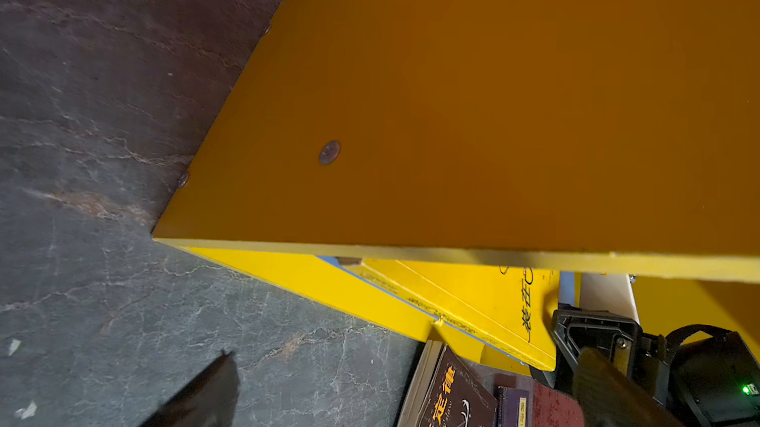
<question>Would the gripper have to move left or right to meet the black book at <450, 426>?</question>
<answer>Right, that's it.</answer>
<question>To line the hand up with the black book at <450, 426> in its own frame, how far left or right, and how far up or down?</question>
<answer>You'd move 2.2 inches right and 14.2 inches down.</answer>
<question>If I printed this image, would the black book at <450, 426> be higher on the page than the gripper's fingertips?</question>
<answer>No.</answer>
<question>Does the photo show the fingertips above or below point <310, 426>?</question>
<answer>The fingertips appear above point <310, 426> in the photo.</answer>
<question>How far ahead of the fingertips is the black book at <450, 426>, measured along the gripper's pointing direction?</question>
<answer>Around 7.3 inches forward.</answer>
